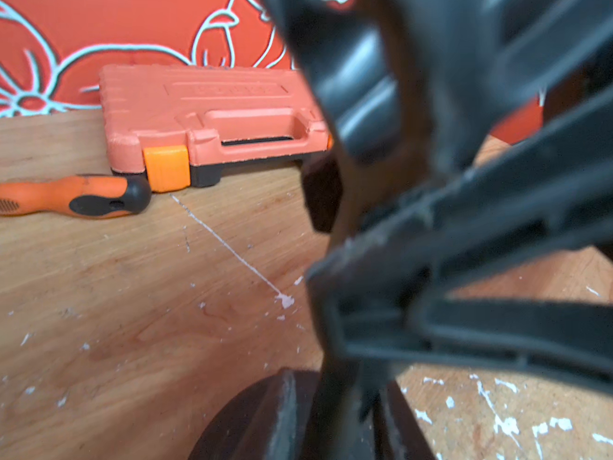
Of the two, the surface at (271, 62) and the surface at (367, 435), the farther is the surface at (271, 62).
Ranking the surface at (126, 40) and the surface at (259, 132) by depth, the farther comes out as the surface at (126, 40).
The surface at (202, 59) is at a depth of 0.50 m.
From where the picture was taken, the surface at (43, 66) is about 0.39 m away.
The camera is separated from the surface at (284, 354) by 0.21 m.
